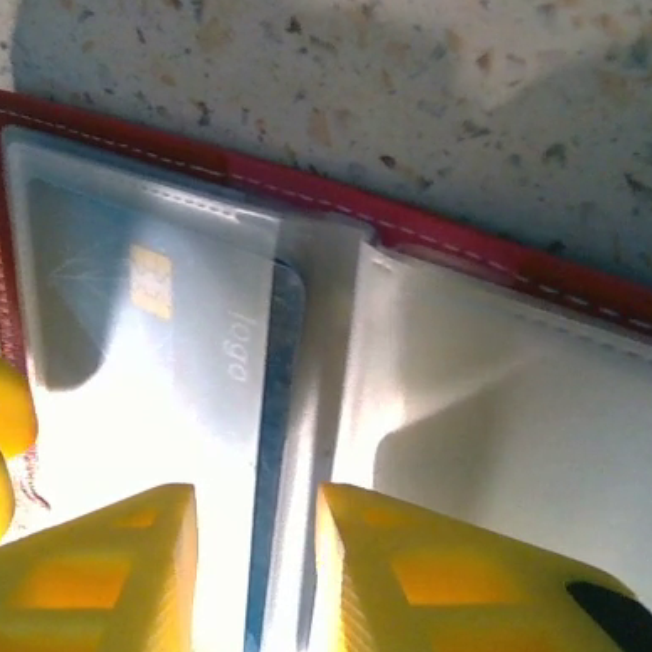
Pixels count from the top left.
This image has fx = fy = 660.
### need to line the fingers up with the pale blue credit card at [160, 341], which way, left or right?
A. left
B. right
A.

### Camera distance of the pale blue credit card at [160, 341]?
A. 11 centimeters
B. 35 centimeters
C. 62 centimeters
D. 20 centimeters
A.

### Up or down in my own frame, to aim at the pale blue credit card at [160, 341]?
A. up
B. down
A.

